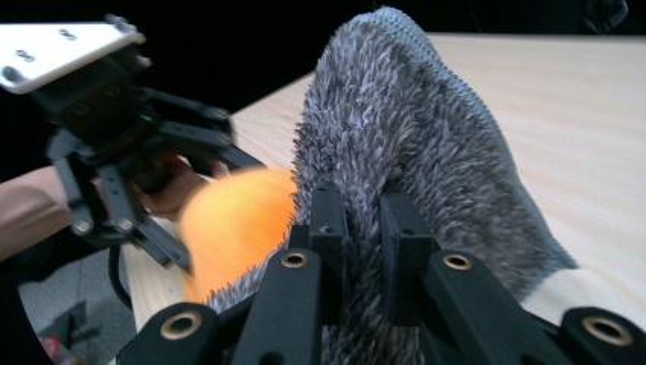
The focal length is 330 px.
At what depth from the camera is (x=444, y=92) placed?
10.3 centimetres

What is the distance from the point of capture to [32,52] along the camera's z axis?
0.167 meters

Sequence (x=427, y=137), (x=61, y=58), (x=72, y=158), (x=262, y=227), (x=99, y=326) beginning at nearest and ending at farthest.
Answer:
(x=427, y=137), (x=262, y=227), (x=61, y=58), (x=72, y=158), (x=99, y=326)

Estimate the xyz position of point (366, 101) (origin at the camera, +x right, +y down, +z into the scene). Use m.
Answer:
(0.012, -0.022, 0.090)

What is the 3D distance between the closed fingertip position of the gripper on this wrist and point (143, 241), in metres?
0.119

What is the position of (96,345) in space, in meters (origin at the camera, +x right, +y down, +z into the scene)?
(-0.800, 0.582, 1.164)

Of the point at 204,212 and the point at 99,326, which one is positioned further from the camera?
the point at 99,326

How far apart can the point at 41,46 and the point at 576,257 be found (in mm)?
325

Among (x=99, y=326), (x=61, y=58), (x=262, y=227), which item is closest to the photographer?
(x=262, y=227)

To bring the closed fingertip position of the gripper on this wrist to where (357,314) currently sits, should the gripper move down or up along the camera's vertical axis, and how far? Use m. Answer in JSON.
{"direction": "down", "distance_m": 0.027}

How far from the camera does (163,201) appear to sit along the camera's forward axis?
235 mm

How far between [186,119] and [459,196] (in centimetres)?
18.4

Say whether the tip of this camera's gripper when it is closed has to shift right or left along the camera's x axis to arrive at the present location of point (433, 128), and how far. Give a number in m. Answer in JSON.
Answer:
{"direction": "right", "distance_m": 0.025}

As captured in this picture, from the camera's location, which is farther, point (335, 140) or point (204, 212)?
point (204, 212)

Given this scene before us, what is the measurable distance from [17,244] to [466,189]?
344 millimetres

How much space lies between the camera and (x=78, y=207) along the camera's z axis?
0.586 feet

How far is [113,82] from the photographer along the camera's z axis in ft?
0.610

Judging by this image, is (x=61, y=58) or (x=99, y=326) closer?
(x=61, y=58)

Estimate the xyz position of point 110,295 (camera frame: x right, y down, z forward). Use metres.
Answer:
(-0.873, 0.469, 1.353)

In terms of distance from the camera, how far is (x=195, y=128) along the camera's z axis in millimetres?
213

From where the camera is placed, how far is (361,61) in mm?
95

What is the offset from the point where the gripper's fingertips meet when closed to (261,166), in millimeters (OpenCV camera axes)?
(-43, -15, 75)

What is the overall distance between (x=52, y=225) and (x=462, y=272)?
1.085 feet

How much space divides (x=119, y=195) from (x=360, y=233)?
15.7 centimetres

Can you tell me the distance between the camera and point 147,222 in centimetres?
17.5

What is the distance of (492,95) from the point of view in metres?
0.384

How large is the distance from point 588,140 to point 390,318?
0.987 ft
